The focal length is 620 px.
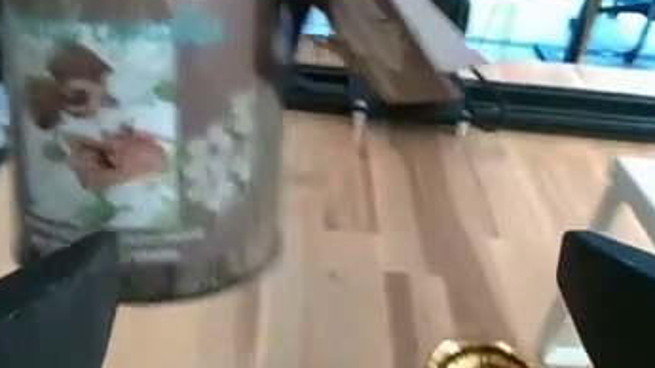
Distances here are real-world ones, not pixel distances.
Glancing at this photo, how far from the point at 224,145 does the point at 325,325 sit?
0.940 ft

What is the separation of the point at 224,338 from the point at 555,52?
2.905m

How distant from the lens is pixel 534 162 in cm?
60.7

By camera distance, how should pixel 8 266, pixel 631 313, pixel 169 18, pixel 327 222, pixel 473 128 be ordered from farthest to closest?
1. pixel 473 128
2. pixel 327 222
3. pixel 8 266
4. pixel 169 18
5. pixel 631 313

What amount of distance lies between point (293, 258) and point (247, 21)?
0.331m

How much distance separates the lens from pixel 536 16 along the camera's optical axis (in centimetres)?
333.6

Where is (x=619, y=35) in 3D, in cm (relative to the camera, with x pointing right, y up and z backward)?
(147.9, 75.9, -313.8)

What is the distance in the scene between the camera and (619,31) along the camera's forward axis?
3.160 meters

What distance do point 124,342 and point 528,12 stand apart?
3407mm

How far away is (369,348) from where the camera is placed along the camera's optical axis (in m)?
0.404

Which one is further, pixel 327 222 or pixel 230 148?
pixel 327 222

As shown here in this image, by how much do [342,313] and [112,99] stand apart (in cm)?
31.4

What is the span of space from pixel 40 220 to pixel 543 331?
0.349m

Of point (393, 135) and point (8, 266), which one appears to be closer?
point (8, 266)

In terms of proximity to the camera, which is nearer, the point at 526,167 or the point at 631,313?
the point at 631,313

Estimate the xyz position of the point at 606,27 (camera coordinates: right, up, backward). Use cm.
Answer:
(143.5, 81.1, -318.4)

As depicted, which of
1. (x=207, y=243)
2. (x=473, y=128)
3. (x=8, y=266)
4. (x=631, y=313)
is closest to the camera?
(x=631, y=313)

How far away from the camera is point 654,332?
87 mm

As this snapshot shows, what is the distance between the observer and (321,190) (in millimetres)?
532

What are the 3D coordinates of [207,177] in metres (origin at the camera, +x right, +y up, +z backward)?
(-0.029, 0.002, -0.148)

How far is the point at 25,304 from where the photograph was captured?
2.91 inches

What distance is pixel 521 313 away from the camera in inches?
17.52

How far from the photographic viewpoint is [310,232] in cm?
48.8
